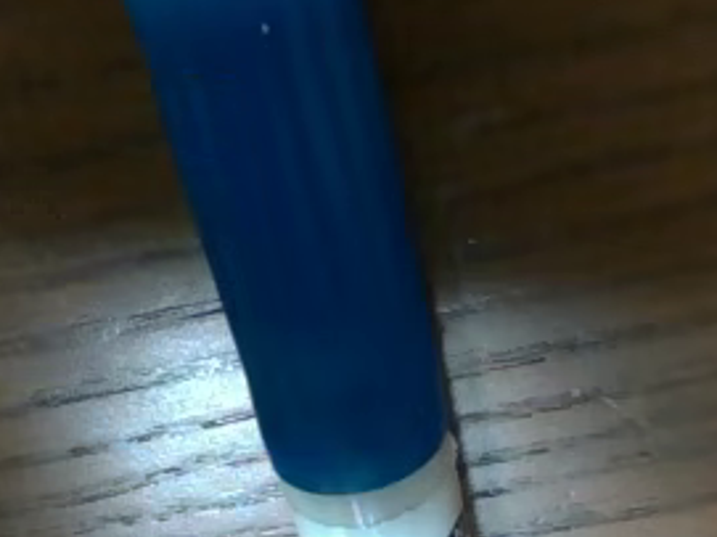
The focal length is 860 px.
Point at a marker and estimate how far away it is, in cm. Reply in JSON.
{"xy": [242, 3], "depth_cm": 5.2}
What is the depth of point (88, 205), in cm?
6.8
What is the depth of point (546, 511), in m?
0.09
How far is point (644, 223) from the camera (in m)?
0.07
